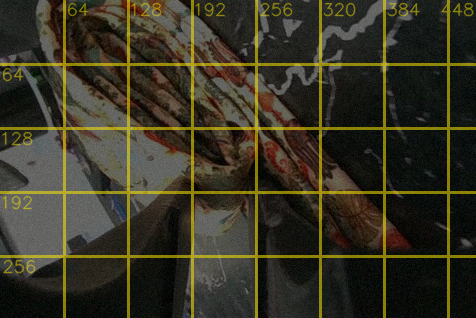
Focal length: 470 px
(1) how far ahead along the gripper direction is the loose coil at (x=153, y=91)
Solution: Something like 0.024 meters.
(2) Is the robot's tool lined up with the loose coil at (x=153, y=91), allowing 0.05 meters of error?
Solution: Yes.
